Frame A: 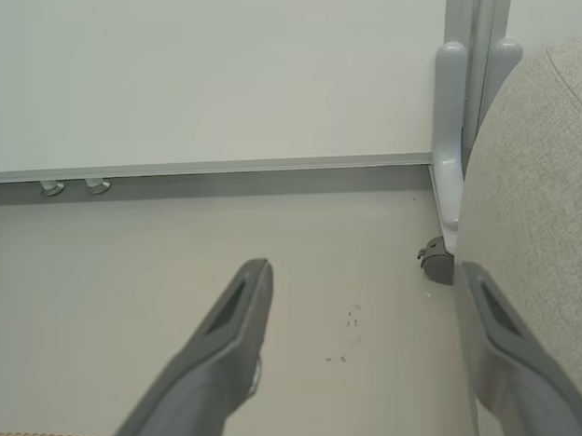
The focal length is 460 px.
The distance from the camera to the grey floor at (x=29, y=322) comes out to twenty-five inches.
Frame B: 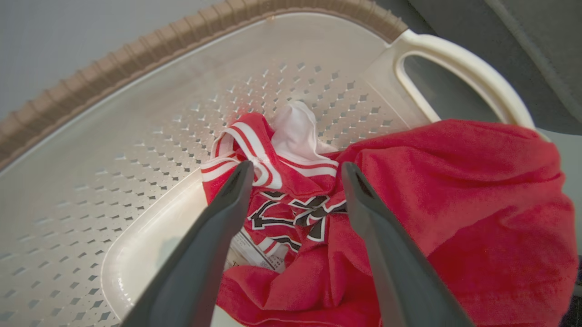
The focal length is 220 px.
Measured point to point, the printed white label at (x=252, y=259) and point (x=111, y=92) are seven inches apart.
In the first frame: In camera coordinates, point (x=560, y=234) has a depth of eight inches.
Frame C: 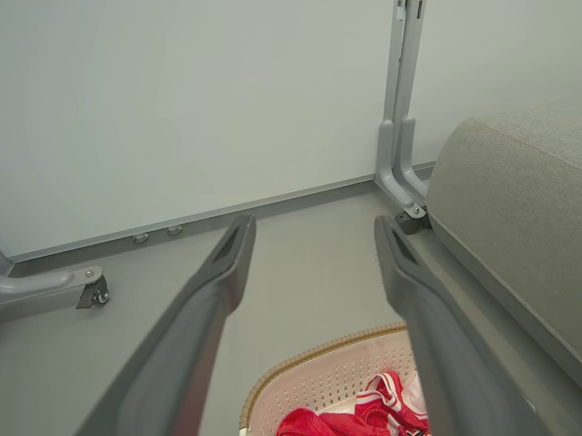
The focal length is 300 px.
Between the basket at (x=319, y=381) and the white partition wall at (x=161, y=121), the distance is twenty-two inches.
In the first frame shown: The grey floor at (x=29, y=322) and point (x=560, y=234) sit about twenty-five inches from each other.
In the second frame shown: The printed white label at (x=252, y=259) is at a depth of nine inches.
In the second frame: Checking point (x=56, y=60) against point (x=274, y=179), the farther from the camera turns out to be point (x=56, y=60).
